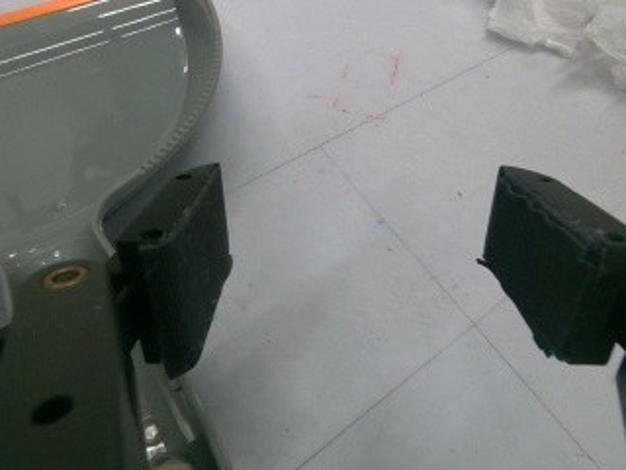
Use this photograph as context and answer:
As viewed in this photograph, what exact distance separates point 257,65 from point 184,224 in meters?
0.139

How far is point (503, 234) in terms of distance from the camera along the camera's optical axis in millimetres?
97

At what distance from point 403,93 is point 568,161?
7.8cm

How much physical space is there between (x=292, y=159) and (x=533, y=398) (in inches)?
4.81

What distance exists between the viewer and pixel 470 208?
0.166 m

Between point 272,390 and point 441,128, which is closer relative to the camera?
point 272,390

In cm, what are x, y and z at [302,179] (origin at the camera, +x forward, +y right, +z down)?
(17.0, -0.4, -2.2)

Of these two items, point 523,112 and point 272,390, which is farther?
point 523,112

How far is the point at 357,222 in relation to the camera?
161mm

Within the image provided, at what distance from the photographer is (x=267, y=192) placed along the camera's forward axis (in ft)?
0.546

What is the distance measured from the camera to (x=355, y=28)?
21.5 centimetres

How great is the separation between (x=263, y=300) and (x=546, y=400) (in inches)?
3.86

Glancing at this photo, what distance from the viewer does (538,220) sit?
84mm

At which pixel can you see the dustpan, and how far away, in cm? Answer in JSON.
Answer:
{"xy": [36, 126], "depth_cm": 17.6}

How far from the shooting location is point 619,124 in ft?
0.624

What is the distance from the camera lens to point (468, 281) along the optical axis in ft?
0.497

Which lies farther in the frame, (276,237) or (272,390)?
(276,237)

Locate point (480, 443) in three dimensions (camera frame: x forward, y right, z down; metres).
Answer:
(0.126, 0.051, 0.063)
